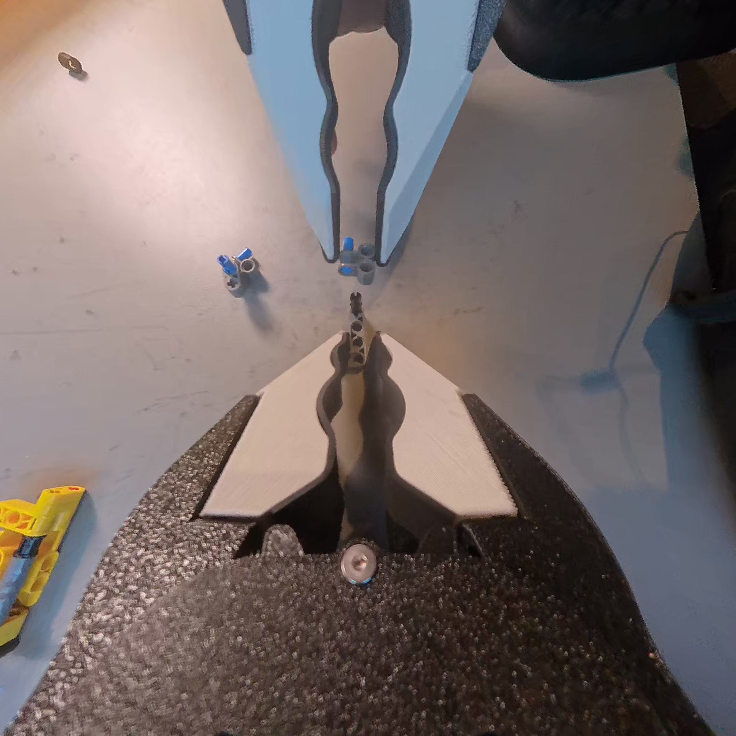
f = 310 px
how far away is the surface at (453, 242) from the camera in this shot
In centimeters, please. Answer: The surface at (453, 242) sits about 17.0 centimeters away.
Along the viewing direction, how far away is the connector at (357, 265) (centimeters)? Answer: Roughly 12.9 centimeters.
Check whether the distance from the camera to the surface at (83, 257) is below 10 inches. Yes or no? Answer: yes
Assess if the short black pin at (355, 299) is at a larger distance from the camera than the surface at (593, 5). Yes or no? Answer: no
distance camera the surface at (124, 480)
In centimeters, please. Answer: That's 14.0 centimeters.
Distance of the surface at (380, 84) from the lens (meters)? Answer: Roughly 0.194 meters.
